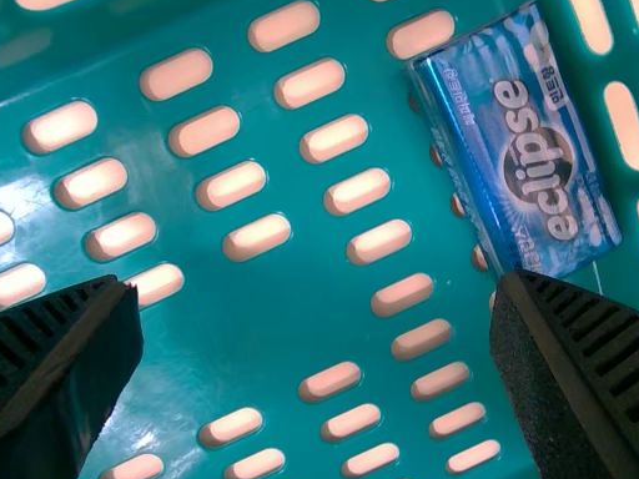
Question: Give me the range from the camera to the point at column 270, row 317. Round it. Say it as you would aloud.
Answer: Seventeen centimetres.

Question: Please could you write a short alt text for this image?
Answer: A robot gripper reaches into a teal slotted basket holding a blue eclipse packet.

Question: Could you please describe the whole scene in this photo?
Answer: A blue packet labelled "eclipse" lies in a teal plastic basket with rows of oval holes. A pale surface shows through the holes. Two dark, ridged gripper fingers reach in from the left and right edges.

Question: i need the depth for the point at column 146, row 384
Round it. Say it as you would aloud.
Answer: Seventeen centimetres.

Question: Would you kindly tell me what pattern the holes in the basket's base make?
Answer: Rows of rounded oval slots

Question: What depth would a depth sensor at the camera report for the point at pixel column 518, row 154? Round it. Say it as you would aloud.
Answer: Fourteen centimetres.

Question: Is the point at column 278, row 368 further away from the camera than the point at column 104, row 323? (Y/N)
Answer: Y.

